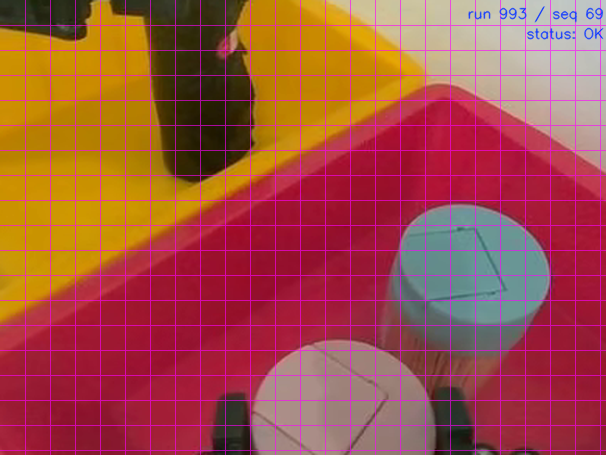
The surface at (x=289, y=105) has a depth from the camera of 371mm.
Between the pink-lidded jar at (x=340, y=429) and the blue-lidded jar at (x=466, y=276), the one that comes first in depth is the pink-lidded jar.
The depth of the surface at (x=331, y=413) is 157mm.
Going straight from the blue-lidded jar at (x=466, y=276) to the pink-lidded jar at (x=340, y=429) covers 68mm.
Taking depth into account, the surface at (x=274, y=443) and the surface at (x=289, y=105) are 253mm apart.
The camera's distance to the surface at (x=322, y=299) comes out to 294mm.
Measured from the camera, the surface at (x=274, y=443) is 153mm away.
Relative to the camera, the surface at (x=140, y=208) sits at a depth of 327mm.
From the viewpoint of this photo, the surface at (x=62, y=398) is 227mm away.
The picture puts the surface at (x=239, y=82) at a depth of 296mm.
